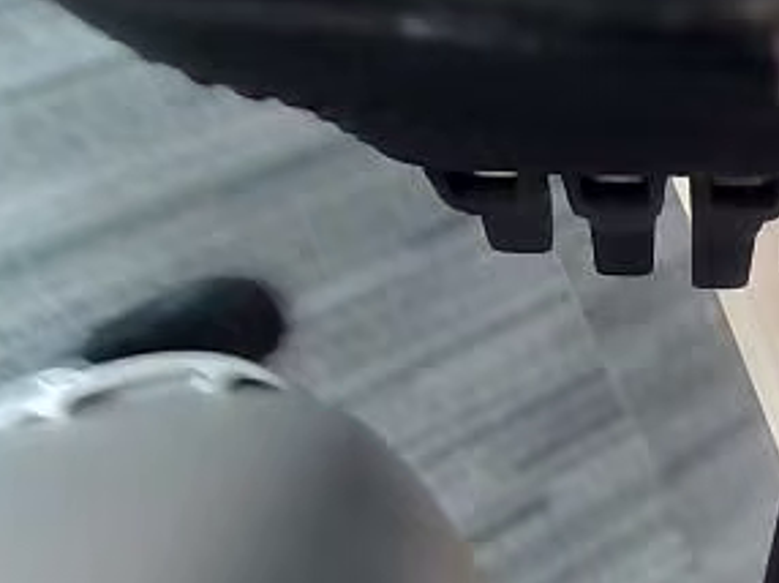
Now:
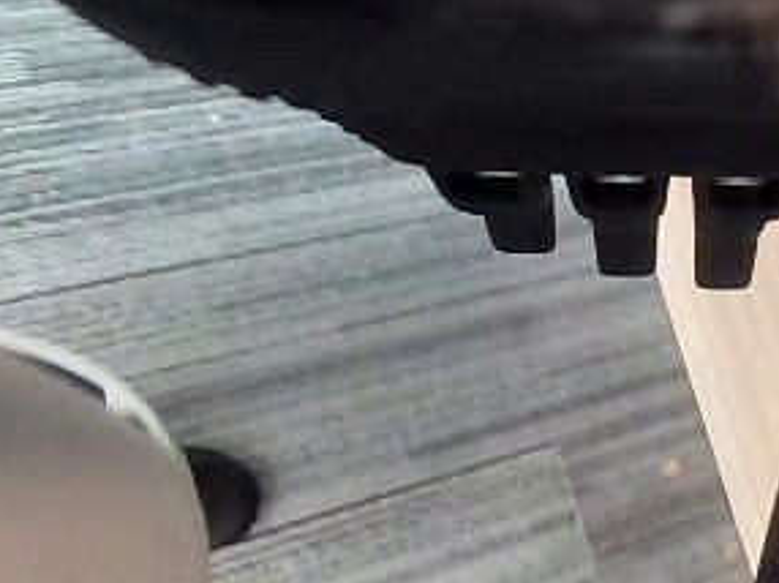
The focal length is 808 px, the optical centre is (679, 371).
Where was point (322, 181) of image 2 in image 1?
out of view
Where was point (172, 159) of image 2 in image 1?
out of view
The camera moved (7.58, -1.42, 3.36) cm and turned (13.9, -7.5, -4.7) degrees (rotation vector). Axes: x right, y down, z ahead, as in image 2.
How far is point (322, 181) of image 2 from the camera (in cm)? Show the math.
In image 1: out of view, so can't triangulate
Depth ≈ 55.6 cm
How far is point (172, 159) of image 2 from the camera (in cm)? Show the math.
In image 1: out of view, so can't triangulate
Depth ≈ 52.8 cm
